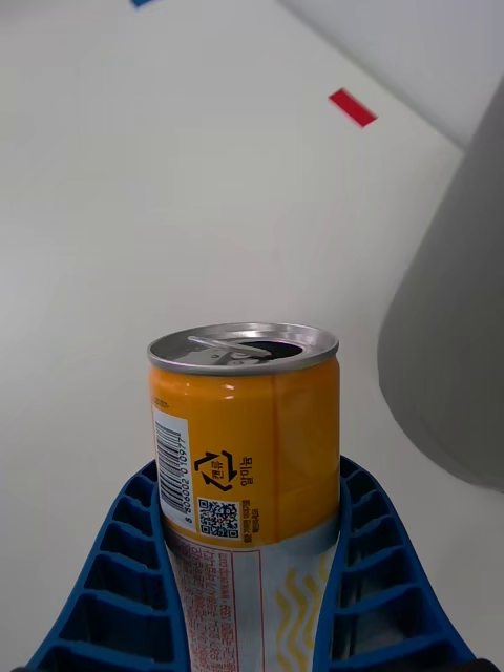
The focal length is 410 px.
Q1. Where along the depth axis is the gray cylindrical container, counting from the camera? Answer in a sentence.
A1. The depth at the gray cylindrical container is 11.1 in.

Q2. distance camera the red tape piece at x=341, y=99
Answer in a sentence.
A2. From the lens, the red tape piece at x=341, y=99 is about 14.5 in away.

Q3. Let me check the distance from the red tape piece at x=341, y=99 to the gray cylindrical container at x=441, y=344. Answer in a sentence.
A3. A string stretched from the red tape piece at x=341, y=99 to the gray cylindrical container at x=441, y=344 would measure 9.5 in.

